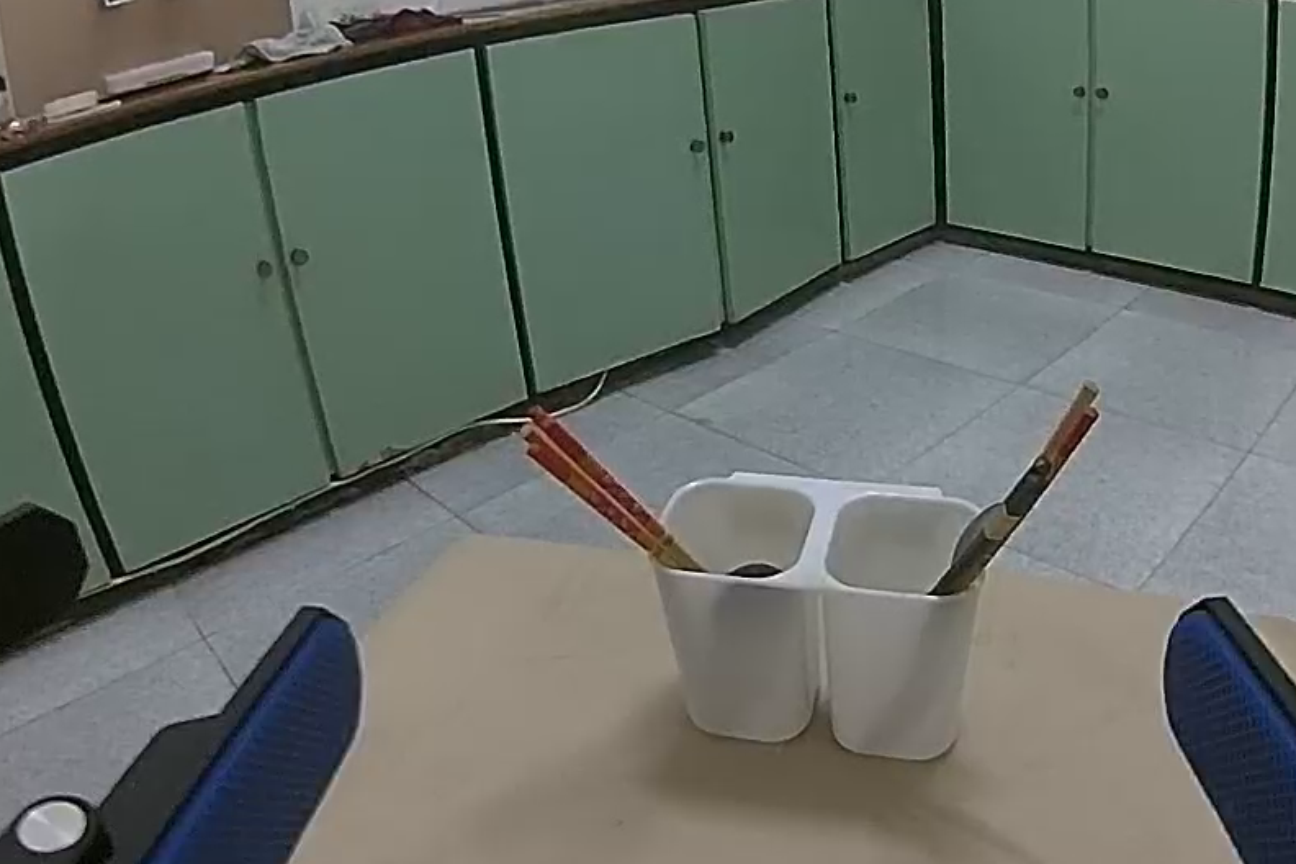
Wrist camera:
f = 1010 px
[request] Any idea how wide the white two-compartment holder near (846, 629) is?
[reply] About 140 mm.
